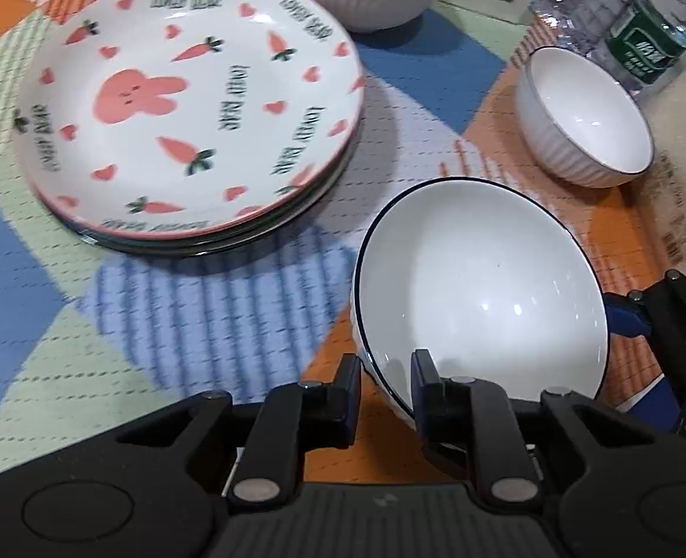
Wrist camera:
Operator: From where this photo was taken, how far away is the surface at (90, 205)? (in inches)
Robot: Close to 7.1 in.
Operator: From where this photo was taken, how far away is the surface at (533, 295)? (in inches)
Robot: Close to 8.0 in.
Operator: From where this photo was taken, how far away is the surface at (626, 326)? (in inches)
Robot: Close to 7.1 in.
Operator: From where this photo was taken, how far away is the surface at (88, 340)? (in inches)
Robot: Close to 7.7 in.
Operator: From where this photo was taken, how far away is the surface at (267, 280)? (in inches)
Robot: Close to 9.0 in.
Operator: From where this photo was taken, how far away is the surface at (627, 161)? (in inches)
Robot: Close to 10.8 in.
